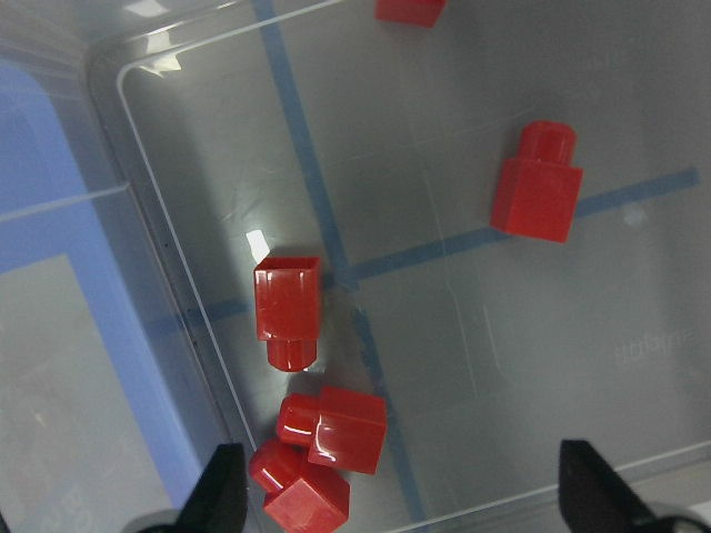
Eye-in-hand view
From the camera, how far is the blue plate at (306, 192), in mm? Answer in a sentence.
I can't find the blue plate in this picture.

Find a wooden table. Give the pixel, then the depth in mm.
I'd need a view that shows the wooden table, and this one doesn't.

